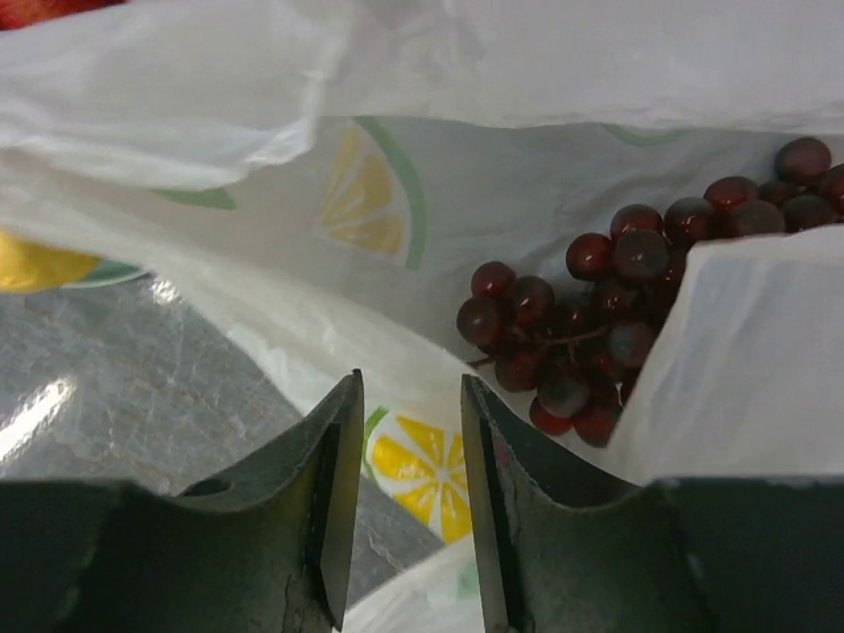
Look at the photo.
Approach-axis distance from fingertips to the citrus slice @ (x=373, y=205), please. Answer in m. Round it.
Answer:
about 0.12 m
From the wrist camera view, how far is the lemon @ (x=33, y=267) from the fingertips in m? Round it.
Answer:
about 0.16 m
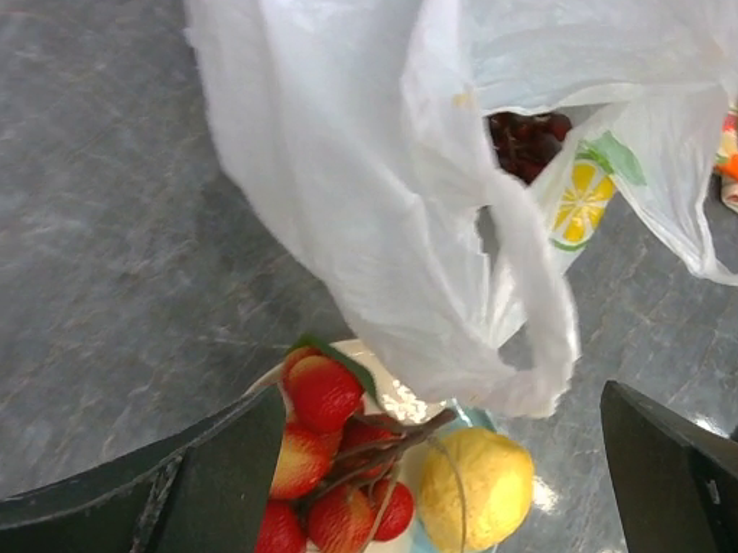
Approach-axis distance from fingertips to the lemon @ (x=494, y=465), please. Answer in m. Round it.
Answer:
about 0.07 m
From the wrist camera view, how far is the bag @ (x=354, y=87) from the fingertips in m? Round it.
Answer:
about 0.20 m
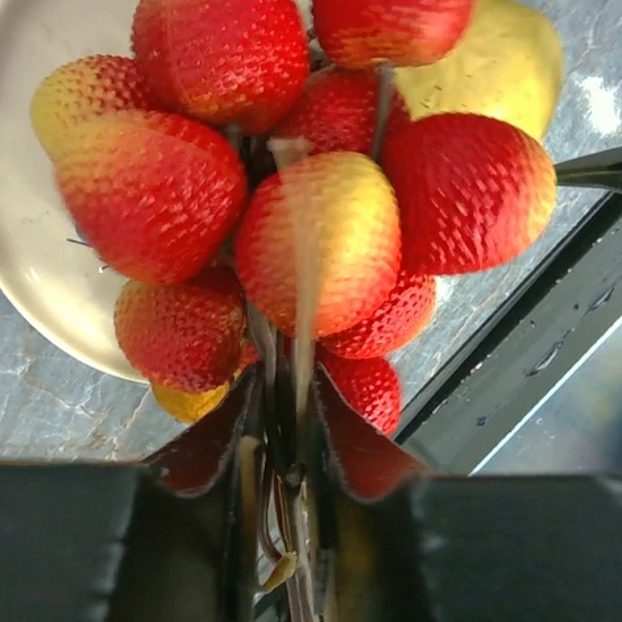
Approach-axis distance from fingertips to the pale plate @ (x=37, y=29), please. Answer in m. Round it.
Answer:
about 0.09 m
